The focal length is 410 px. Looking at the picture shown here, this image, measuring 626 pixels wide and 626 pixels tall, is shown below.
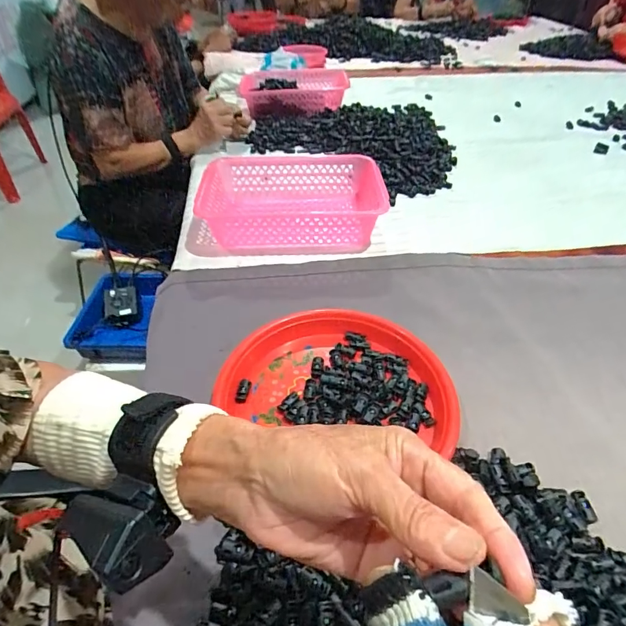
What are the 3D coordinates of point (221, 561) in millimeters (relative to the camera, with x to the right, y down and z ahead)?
(-78, 211, 349)

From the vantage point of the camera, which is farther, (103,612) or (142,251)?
(142,251)

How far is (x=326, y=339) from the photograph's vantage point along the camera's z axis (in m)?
0.532

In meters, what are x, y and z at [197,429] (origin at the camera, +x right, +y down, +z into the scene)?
(-0.064, 0.064, 0.226)

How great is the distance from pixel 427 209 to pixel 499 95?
2.333ft

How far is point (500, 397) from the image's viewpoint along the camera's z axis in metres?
0.477

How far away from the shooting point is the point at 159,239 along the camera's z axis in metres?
1.044

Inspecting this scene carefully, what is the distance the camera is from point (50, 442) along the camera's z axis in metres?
0.266

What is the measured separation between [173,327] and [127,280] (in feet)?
1.732

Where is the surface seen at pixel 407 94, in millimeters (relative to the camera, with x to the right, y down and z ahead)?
(302, -699, 1310)

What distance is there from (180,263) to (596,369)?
0.605 metres

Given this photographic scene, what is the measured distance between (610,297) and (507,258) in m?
0.152

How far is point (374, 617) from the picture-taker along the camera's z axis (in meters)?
0.145

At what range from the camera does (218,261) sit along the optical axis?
2.164ft

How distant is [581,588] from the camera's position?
0.324 m

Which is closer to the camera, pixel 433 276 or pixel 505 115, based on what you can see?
pixel 433 276

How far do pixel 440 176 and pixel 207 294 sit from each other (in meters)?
0.566

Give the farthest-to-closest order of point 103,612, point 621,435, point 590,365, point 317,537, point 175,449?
point 590,365 > point 621,435 > point 103,612 > point 175,449 > point 317,537

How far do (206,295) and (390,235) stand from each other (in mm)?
343

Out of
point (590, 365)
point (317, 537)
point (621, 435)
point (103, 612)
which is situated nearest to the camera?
point (317, 537)

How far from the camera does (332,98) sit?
114.2 cm

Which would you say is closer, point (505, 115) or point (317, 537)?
point (317, 537)

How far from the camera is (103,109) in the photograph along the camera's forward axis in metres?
0.847
